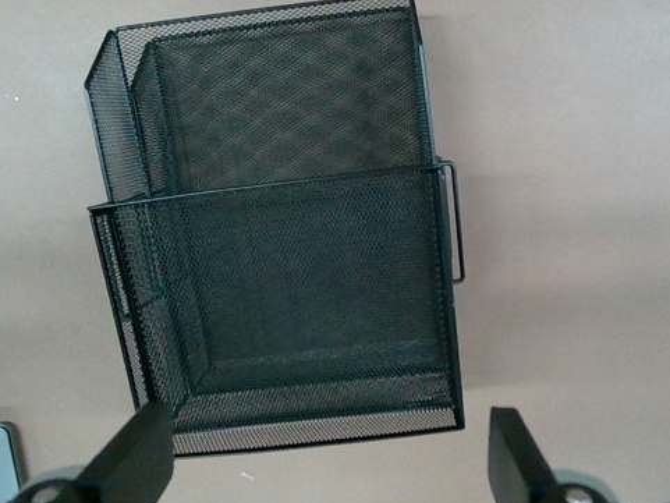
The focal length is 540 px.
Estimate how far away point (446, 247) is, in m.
0.392
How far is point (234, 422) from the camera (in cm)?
43.3
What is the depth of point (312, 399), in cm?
46.2
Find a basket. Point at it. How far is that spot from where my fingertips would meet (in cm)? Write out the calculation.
Where the fingertips would meet: pixel (335, 420), depth ≈ 16.4 cm
Basket: pixel (273, 236), depth ≈ 52.2 cm
Forward = object depth − fingertip depth = 52.2 − 16.4 = 35.8 cm
Right of the fingertips ≈ -8.4 cm
Down from the fingertips ≈ -4.8 cm
Straight-line distance = √(forward² + right² + down²) = √(35.8² + (-8.4)² + (-4.8)²) = 37.1 cm
